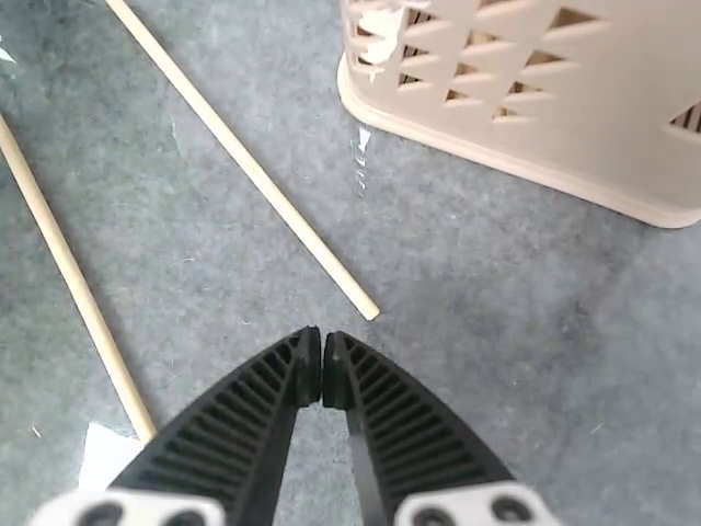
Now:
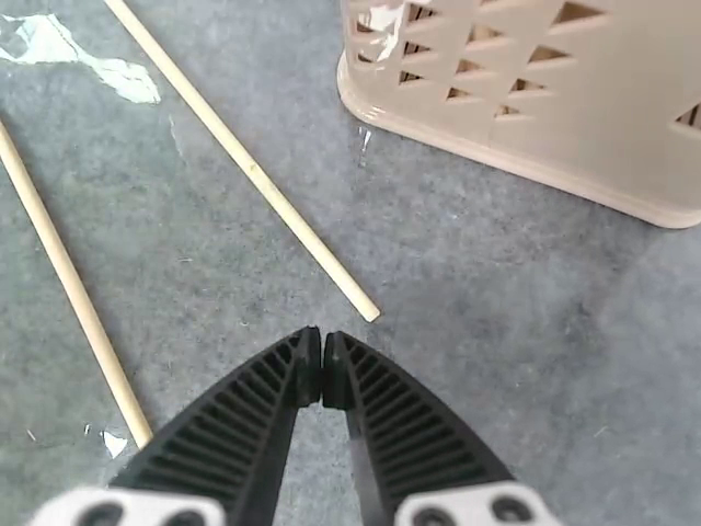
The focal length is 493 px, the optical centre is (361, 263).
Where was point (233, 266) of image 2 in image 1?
[235, 266]
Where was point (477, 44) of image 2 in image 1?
[474, 48]
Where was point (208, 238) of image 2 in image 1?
[210, 238]
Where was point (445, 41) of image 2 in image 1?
[443, 44]
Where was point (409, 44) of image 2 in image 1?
[408, 47]
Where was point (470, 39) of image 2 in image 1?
[468, 43]
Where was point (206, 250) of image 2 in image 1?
[208, 249]
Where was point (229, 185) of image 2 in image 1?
[231, 186]
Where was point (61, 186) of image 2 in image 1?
[65, 186]
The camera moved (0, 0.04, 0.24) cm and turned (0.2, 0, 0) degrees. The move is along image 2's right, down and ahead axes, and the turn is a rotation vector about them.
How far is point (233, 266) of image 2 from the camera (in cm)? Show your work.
Match in image 1: (235, 266)
Lens distortion: small
Corrected for the turn = (235, 266) rotated by (-0.2, 0, 0) degrees = (235, 268)
Parallax in x = 235 - 233 = 2 px, too small to triangulate
Estimated depth ≈ 18.1 cm
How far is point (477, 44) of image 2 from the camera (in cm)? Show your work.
Match in image 1: (474, 48)
Lens distortion: small
Corrected for the turn = (474, 48) rotated by (-0.2, 0, 0) degrees = (474, 50)
Parallax in y = 50 - 44 = 6 px, too small to triangulate
Estimated depth ≈ 12.4 cm
